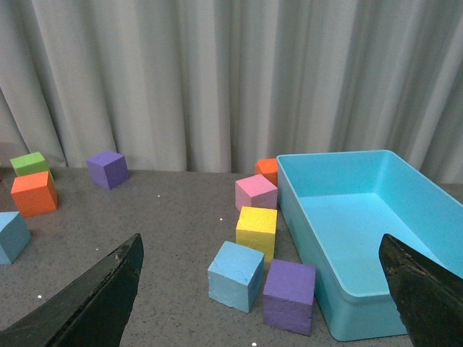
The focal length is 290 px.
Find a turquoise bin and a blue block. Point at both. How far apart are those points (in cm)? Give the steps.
Turquoise bin: pixel (343, 199), depth ~ 60.5 cm
Blue block: pixel (235, 272), depth ~ 37.0 cm
Difference in the image plane ~ 24.2 cm
Depth difference = 60.5 - 37.0 = 23.5 cm
Straight-line distance = sqrt(difference in the image plane**2 + depth difference**2) = sqrt(24.2**2 + 23.5**2) = 33.7 cm
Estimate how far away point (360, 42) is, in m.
0.585
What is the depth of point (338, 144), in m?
0.698
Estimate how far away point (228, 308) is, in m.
0.390
